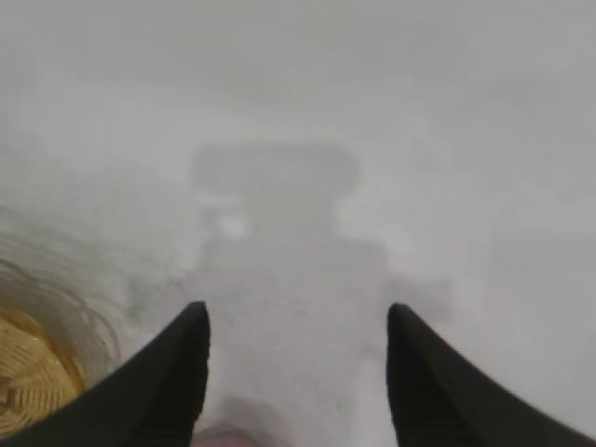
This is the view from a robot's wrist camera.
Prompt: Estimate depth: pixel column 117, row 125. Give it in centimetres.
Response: 25.8 centimetres.

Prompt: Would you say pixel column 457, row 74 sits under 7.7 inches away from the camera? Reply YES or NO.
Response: NO

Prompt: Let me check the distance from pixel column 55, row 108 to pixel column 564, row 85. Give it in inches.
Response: Somewhere around 10.9 inches.

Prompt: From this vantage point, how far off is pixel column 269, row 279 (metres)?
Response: The camera is 0.258 metres from pixel column 269, row 279.

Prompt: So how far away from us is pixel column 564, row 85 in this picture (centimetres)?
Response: Roughly 26.6 centimetres.

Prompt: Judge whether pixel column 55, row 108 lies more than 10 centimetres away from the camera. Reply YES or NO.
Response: YES

